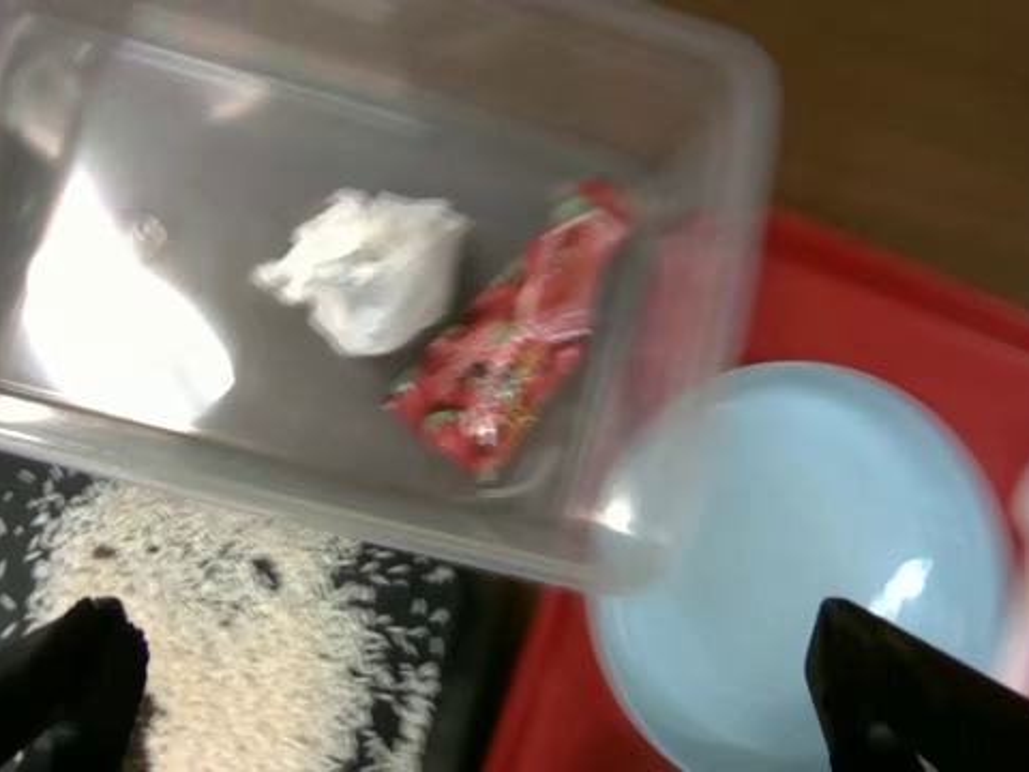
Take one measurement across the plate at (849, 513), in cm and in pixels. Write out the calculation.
Actual size ≈ 19.0 cm
Edge pixels: (607, 677), (963, 452)
Size in the image = √((963 - 607)² + (677 - 452)²) = 421 px
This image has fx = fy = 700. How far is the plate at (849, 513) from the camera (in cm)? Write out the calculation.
Depth = focal length · actual size / size in the image = 700 · 19.0 / 421 = 31.6 cm
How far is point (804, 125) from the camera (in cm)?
34.2
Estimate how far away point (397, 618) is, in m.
0.291
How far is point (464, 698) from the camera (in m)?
0.288
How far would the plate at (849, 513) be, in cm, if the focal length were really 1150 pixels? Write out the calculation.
Depth = focal length · actual size / size in the image = 1150 · 19.0 / 421 = 51.9 cm
